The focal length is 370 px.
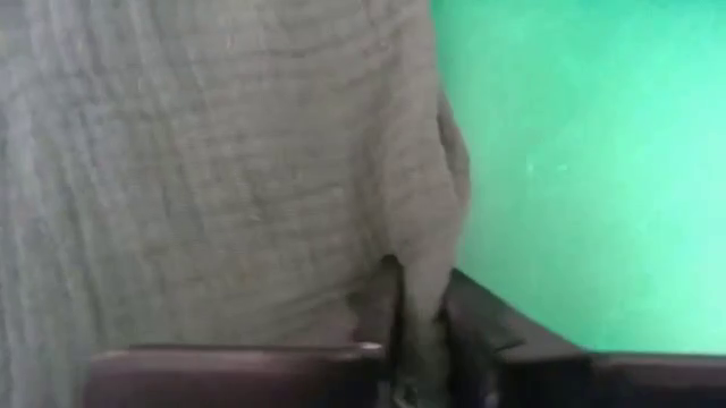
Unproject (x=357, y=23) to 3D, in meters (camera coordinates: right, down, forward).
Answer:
(-0.003, -0.065, 0.128)

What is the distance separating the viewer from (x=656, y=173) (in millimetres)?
109

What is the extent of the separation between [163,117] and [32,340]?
0.260ft

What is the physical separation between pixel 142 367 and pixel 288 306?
0.079 metres

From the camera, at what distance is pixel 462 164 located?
0.118m

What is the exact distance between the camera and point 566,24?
12.4 centimetres

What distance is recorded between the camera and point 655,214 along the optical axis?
0.106 meters

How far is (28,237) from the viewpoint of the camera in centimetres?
11.5

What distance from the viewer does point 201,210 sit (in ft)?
0.391

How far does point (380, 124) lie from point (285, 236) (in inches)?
1.93

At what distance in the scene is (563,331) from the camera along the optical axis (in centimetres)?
10.1

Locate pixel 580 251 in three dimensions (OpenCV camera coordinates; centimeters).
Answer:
(6.2, 1.2, 10.6)

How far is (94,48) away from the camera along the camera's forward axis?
0.127 m

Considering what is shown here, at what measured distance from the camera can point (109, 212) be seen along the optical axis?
0.387 feet

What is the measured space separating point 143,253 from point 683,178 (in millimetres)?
167

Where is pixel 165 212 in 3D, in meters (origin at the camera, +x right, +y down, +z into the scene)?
(-0.065, 0.001, 0.119)

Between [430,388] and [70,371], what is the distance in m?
0.108
